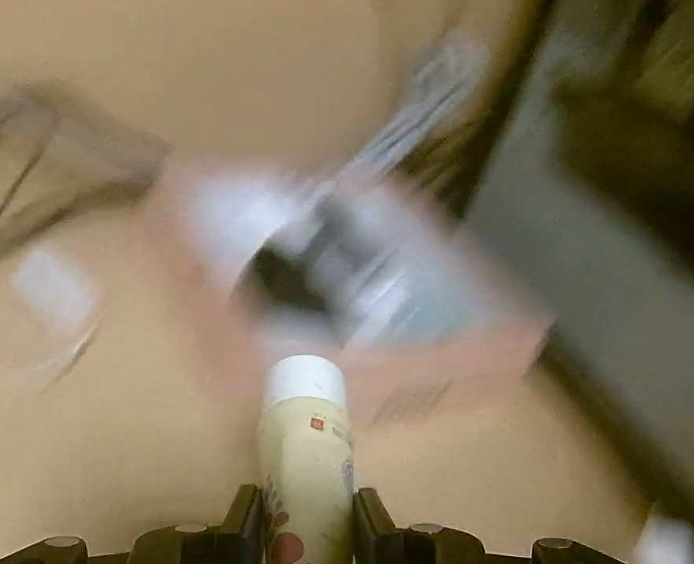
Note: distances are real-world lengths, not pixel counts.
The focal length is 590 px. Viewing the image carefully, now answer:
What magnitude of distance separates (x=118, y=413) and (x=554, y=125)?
0.419 m

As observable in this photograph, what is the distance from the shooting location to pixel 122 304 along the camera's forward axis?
352 mm

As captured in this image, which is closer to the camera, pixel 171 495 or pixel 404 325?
pixel 171 495

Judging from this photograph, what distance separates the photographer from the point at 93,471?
24.2cm

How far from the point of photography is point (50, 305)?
327mm

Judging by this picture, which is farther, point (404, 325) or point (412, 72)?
point (412, 72)

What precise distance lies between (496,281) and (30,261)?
321mm

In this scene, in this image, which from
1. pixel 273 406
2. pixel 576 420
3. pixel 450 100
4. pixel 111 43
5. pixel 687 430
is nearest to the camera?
pixel 273 406

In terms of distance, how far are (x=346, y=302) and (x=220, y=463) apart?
0.160 metres

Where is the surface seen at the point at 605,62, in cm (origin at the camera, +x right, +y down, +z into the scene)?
(21.3, -18.7, 43.4)

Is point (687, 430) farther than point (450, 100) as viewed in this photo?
No

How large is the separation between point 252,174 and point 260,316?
172mm

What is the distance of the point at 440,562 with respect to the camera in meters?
0.083

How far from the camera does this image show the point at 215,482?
263mm

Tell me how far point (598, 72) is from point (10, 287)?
0.471 meters

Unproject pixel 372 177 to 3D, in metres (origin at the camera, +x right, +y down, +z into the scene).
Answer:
(0.021, -0.086, 0.478)

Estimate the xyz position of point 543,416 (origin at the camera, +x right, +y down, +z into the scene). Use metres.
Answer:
(0.143, 0.093, 0.402)

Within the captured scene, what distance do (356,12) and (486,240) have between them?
21.8cm

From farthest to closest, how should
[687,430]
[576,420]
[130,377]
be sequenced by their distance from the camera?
[576,420], [687,430], [130,377]

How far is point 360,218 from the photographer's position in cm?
45.5

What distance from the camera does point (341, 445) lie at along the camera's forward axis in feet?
0.487

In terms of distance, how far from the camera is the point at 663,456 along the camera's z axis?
34.5cm

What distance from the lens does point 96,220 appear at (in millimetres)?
420
